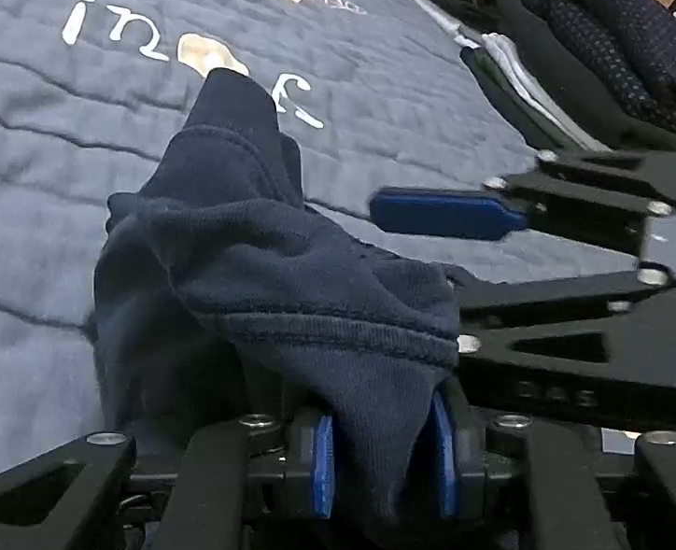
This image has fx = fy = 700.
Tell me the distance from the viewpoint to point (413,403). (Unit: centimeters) 12 cm
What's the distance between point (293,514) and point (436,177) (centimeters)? 46 cm
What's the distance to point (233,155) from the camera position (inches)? 6 in
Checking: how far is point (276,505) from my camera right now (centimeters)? 11 cm
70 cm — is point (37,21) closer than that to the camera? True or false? True
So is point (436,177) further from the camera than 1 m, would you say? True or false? False
